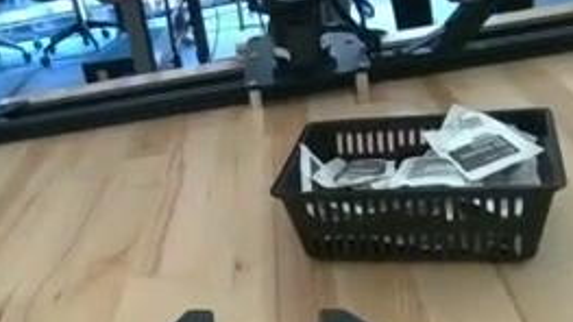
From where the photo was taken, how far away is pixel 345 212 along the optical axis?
0.42m

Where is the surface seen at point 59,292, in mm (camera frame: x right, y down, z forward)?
(-153, 89, 456)

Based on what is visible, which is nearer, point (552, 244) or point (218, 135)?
point (552, 244)

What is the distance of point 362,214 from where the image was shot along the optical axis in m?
0.42

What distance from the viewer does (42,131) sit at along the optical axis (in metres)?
0.78

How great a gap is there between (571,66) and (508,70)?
0.06 m

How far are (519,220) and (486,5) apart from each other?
0.39m

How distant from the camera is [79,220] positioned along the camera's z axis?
556mm

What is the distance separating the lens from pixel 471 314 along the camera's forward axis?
377 mm

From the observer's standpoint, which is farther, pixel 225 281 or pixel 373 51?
pixel 373 51

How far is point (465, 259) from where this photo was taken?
42.2cm

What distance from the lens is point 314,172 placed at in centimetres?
47.6

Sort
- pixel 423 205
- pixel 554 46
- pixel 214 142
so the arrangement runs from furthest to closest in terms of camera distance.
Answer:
pixel 554 46, pixel 214 142, pixel 423 205

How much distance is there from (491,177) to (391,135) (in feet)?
0.29

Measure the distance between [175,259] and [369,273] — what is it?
13.4 cm

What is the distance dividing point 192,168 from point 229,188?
0.214 feet

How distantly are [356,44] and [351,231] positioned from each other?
38.6 centimetres

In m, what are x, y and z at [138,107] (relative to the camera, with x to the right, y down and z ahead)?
(-0.164, -0.058, 0.770)

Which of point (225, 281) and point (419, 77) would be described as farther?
point (419, 77)

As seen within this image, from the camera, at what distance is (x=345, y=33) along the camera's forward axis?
0.78m

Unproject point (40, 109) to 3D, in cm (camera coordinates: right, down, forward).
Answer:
(-29.6, -6.2, 82.6)

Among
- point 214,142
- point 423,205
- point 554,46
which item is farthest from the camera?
point 554,46

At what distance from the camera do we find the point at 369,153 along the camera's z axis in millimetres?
508
